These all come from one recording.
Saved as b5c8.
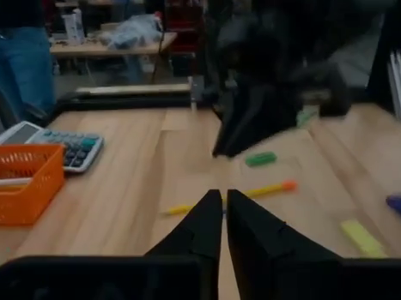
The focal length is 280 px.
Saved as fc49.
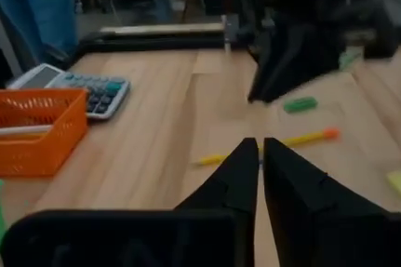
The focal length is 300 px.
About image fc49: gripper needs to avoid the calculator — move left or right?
right
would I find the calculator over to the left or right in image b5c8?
left
